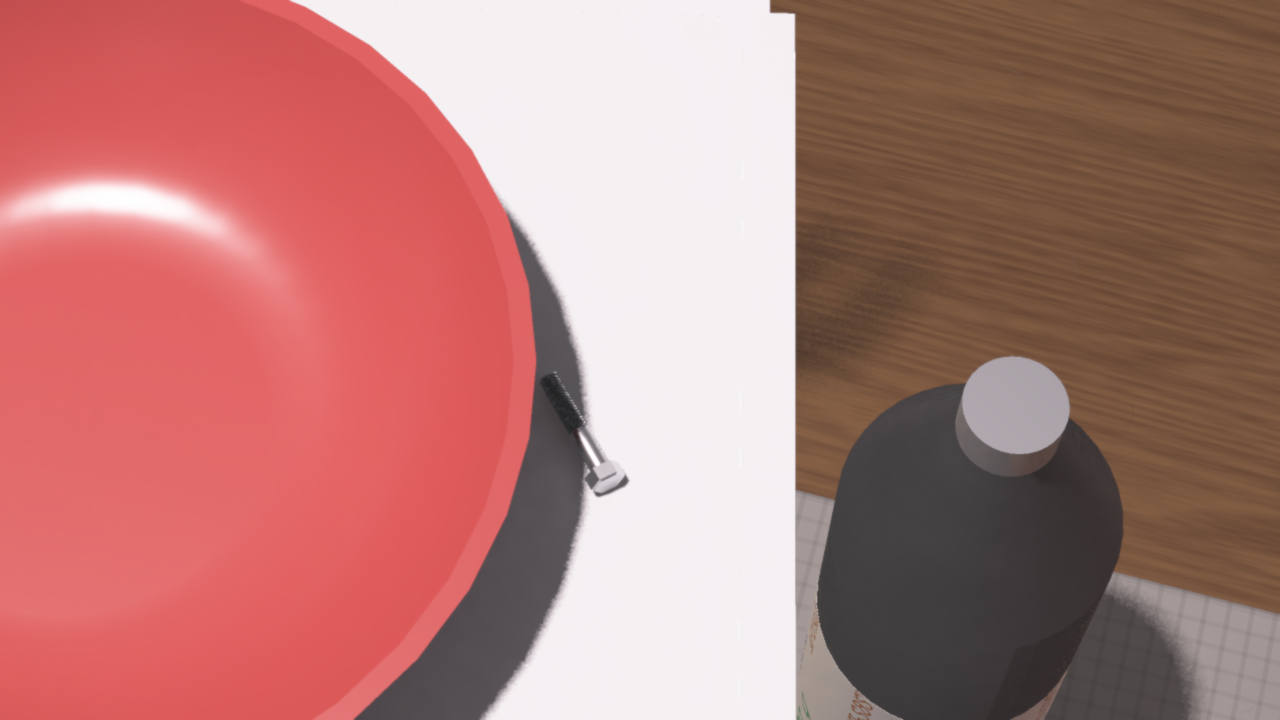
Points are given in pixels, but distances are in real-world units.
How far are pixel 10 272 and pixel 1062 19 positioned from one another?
6.344 ft

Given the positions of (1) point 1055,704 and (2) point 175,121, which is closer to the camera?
(2) point 175,121

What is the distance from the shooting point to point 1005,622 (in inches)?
31.68

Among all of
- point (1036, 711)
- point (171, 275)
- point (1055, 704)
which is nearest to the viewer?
point (171, 275)

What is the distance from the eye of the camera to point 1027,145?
2202 millimetres

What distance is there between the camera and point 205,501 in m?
0.377

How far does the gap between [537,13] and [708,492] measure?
0.084 metres

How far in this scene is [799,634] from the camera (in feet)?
3.482

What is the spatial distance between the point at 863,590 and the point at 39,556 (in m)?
0.473

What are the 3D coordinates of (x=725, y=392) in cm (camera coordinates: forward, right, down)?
(39.0, 1.2, 0.5)

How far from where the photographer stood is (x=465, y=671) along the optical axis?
1.219 ft

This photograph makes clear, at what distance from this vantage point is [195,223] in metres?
0.396

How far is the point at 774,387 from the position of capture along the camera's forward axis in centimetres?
39.0

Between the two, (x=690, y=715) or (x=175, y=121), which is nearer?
(x=690, y=715)

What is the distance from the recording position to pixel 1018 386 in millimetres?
762

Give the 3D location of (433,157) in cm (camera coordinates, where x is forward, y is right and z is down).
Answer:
(37.9, -2.9, -2.8)

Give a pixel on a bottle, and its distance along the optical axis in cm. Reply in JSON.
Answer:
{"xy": [961, 555], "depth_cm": 79.1}

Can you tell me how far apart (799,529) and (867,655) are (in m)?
0.227
